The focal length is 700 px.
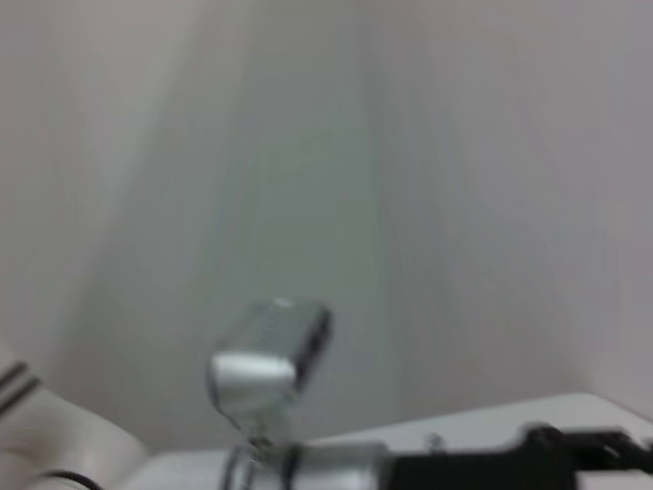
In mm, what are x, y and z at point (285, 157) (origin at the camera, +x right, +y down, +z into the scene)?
(-60, -129, 1040)

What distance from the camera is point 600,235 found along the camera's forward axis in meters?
0.717

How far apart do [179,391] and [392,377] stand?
33.9 cm

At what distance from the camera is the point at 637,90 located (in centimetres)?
62.7

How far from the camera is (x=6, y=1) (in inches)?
34.49

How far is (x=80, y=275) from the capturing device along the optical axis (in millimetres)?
1011

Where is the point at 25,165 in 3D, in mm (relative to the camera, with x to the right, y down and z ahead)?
(-396, -104, 946)

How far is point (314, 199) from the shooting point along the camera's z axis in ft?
3.495

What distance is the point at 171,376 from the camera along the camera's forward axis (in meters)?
1.075

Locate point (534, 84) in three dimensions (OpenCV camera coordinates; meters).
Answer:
(0.228, -0.176, 0.774)

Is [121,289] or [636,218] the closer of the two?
[636,218]

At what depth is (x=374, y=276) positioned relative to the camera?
111.0cm

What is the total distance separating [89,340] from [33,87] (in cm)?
36.0

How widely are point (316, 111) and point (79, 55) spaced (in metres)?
0.322

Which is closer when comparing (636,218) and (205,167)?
(636,218)

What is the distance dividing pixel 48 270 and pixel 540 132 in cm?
67.9

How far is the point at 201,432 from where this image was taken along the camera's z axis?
1.102 metres

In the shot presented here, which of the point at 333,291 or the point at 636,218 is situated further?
the point at 333,291

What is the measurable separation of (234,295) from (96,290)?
0.197 m

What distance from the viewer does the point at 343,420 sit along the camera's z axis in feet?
3.757

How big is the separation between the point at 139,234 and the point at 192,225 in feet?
0.249
